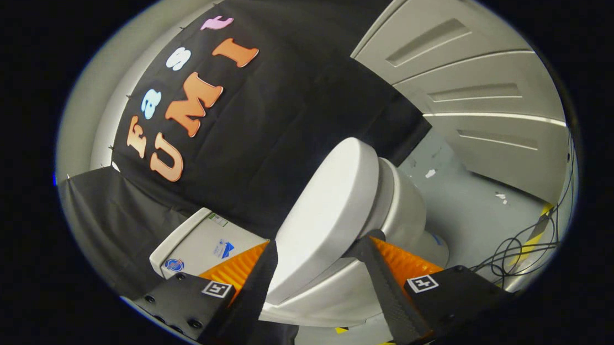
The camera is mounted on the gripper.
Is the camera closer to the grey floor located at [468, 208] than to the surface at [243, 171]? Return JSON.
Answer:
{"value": true}
